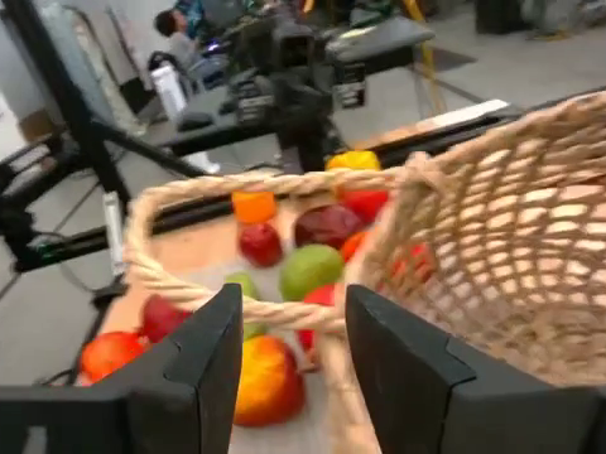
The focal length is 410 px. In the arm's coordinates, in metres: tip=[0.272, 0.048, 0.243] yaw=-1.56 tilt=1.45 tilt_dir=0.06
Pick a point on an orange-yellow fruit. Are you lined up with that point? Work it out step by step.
Orange-yellow fruit: pixel (270, 399)
Going straight down, the gripper lands: below the picture
Gap right in the picture ≈ -0.068 m
Gap up in the picture ≈ 0.144 m
Picture right, in the arm's axes = (cos(yaw), sin(yaw)) = (cos(-1.56), sin(-1.56)) = (0.011, -1.000)
Picture up, in the arm's axes = (-sin(yaw), cos(yaw)) = (1.000, 0.011)
Move = gap right * picture right + gap up * picture up = -0.068 * (0.011, -1.000) + 0.144 * (1.000, 0.011) = (0.143, 0.070) m
Goal = tip + move = (0.272, 0.048) + (0.143, 0.070) = (0.415, 0.118) m
Length of the move = sqrt(0.143^2 + 0.070^2) = 0.159 m
Lined up (within 0.02 m)? 0.159 >= 0.02, so no
